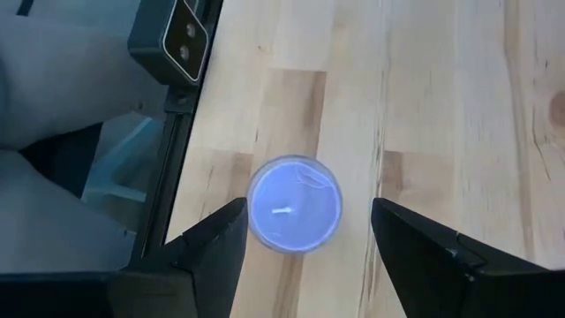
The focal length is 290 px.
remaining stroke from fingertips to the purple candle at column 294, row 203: 0.04 meters
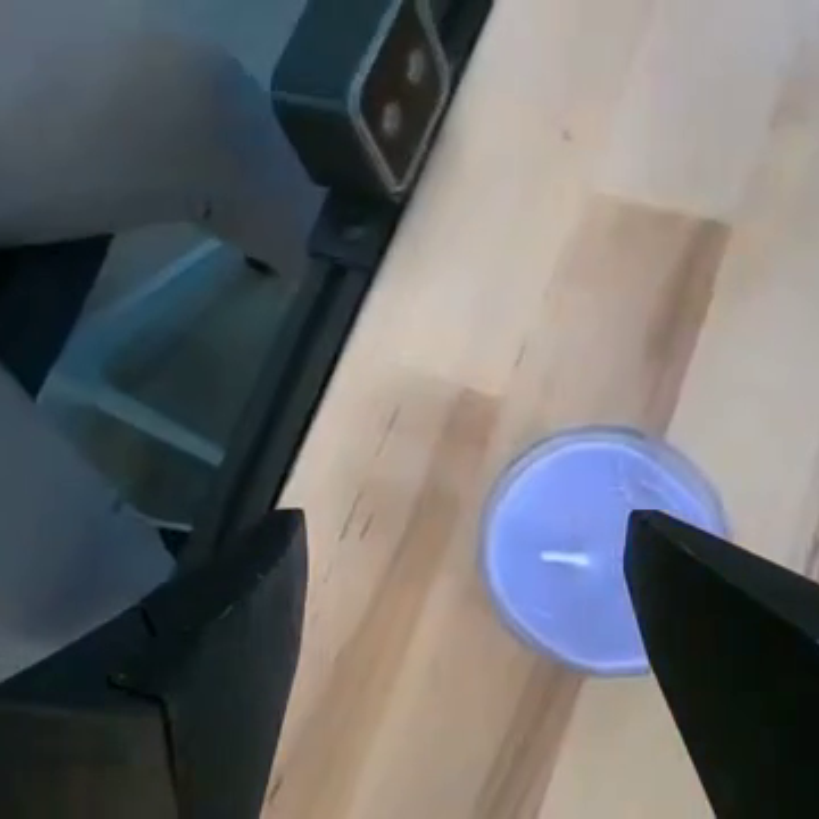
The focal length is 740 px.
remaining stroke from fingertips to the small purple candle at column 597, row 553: 0.04 meters
